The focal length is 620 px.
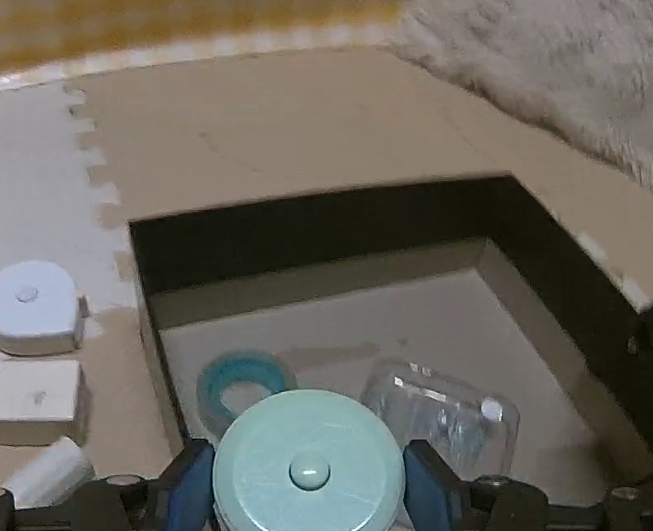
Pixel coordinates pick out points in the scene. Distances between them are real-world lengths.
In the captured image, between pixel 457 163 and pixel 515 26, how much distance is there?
15.1cm

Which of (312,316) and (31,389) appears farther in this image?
(312,316)

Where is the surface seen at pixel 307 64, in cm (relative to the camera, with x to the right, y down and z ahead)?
(-1.7, -18.5, 54.8)

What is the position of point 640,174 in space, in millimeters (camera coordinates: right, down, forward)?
(266, -81, 473)

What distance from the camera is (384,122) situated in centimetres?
48.0

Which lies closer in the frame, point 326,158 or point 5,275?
point 5,275

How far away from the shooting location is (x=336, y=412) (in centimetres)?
14.7

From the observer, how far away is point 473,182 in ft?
1.01

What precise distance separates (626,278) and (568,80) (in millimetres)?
188

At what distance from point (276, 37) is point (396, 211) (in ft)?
1.08

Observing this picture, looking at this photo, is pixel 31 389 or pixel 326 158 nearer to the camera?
pixel 31 389

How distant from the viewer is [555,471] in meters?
0.26

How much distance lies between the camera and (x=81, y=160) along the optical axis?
0.40 meters

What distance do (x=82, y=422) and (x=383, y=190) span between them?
171mm

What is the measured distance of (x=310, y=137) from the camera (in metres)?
0.45

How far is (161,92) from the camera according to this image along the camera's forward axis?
47.9 centimetres

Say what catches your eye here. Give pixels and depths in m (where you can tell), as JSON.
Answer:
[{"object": "ring", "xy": [235, 374]}, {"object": "brown-and-white bottle", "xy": [4, 402], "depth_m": 0.225}, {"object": "black box", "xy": [584, 270], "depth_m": 0.273}, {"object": "white cylinder", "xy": [50, 476], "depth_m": 0.202}, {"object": "round mint-green tape measure", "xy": [307, 480], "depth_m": 0.134}, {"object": "white tape measure", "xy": [30, 307], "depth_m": 0.271}]

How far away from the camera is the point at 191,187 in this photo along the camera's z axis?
1.258ft
